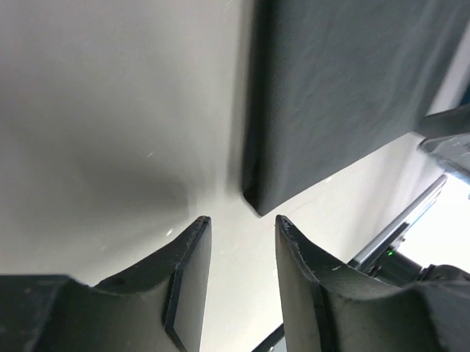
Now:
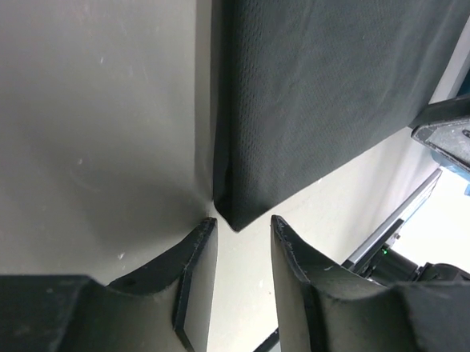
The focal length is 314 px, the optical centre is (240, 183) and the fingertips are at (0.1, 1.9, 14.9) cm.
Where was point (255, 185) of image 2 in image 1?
[277, 178]
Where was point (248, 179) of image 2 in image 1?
[272, 173]
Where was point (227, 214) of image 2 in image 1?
[253, 202]
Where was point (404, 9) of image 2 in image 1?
[402, 34]
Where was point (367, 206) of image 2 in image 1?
[373, 208]
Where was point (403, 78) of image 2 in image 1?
[402, 91]
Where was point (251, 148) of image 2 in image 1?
[275, 147]
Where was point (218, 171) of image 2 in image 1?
[247, 166]
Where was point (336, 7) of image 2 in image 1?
[344, 36]
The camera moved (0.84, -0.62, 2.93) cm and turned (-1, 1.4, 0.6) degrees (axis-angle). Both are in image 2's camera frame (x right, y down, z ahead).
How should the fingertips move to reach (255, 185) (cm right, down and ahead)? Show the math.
Match in image 1: (277, 178)
Lens distortion: small, but there's too little parallax to triangulate reliably
Estimated depth: about 14.9 cm
Right of the camera = (x - centre x) * depth / focal length = (255 - 240) * 14.9 / 314 = 0.7 cm
Down from the camera = (y - centre y) * depth / focal length = (185 - 183) * 14.9 / 314 = 0.1 cm
Offset = (right, down, depth) - fingertips = (0.7, 0.1, 14.9) - (0.1, 1.9, 14.9) = (0.6, -1.8, 0.0) cm
Would the fingertips close on that exact spot? maybe
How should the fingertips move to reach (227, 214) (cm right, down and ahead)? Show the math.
Match in image 1: (253, 202)
Lens distortion: small
Without the rotation = (253, 202) rotated by (1, -1.4, -0.6) degrees = (245, 196)
Parallax in x = 245 - 227 = 18 px
Pixels from centre = 245 - 240 = 5 px
Depth = (focal length * move right - pixels from centre * move ahead) / parallax = (314 * 0.84 - 5 * 2.93) / 18 = (263.76 - 14.65) / 18 = 249.11 / 18 = 13.8 cm
Right of the camera = (x - centre x) * depth / focal length = (227 - 240) * 13.8 / 314 = -0.6 cm
Down from the camera = (y - centre y) * depth / focal length = (214 - 183) * 13.8 / 314 = 1.4 cm
Offset = (right, down, depth) - fingertips = (-0.6, 1.4, 13.8) - (0.1, 1.9, 14.9) = (-0.7, -0.5, -1.1) cm
Would the fingertips close on that exact spot? maybe
